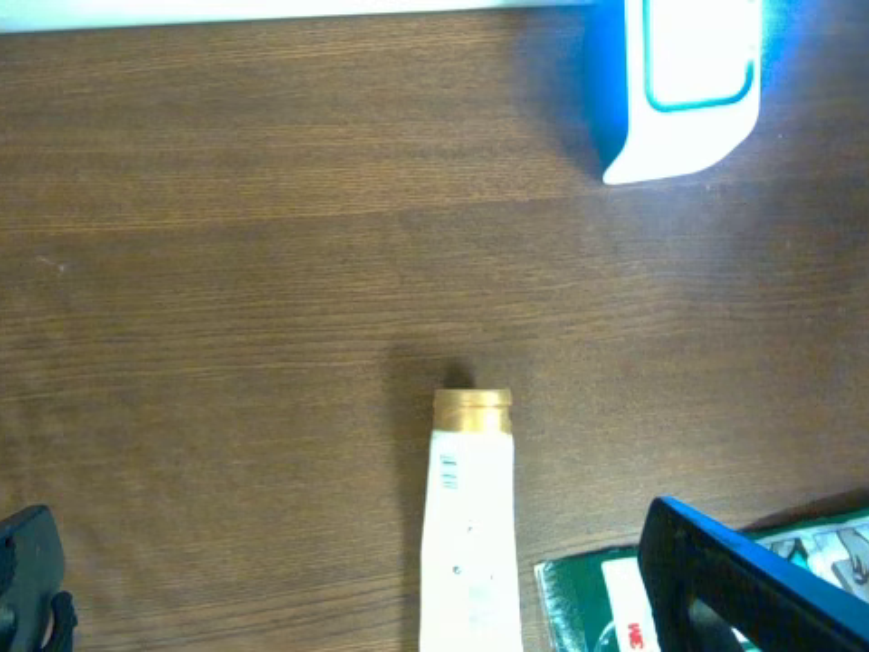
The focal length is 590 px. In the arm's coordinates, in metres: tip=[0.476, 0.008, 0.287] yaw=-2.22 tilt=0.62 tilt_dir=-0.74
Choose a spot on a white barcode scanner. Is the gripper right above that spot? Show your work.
White barcode scanner: pixel (676, 53)
Going straight down, the gripper lands at: (322, 449)
Error right in the image ~ 0.214 m
Error up in the image ~ 0.247 m
Image right, in the arm's axes = (cos(yaw), sin(yaw)) = (cos(-2.22), sin(-2.22)) = (-0.605, -0.797)
Image up, in the arm's axes = (-sin(yaw), cos(yaw)) = (0.797, -0.605)
Move = error right * image right + error up * image up = 0.214 * (-0.605, -0.797) + 0.247 * (0.797, -0.605) = (0.067, -0.320) m
Target = tip + move = (0.476, 0.008) + (0.067, -0.320) = (0.543, -0.312) m
Length of the move = sqrt(0.067**2 + (-0.320)**2) = 0.327 m
Lined up (within 0.02 m)? 0.327 >= 0.02, so no
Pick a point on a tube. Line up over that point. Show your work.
Tube: pixel (471, 607)
Going straight down, the gripper lands at: (322, 449)
Error right in the image ~ 0.091 m
Error up in the image ~ -0.092 m
Image right, in the arm's axes = (cos(yaw), sin(yaw)) = (cos(-2.22), sin(-2.22)) = (-0.605, -0.797)
Image up, in the arm's axes = (-sin(yaw), cos(yaw)) = (0.797, -0.605)
Move = error right * image right + error up * image up = 0.091 * (-0.605, -0.797) + (-0.092) * (0.797, -0.605) = (-0.128, -0.017) m
Target = tip + move = (0.476, 0.008) + (-0.128, -0.017) = (0.348, -0.009) m
Length of the move = sqrt((-0.128)**2 + (-0.017)**2) = 0.129 m
Lined up already (within 0.02 m)? 0.129 >= 0.02, so no
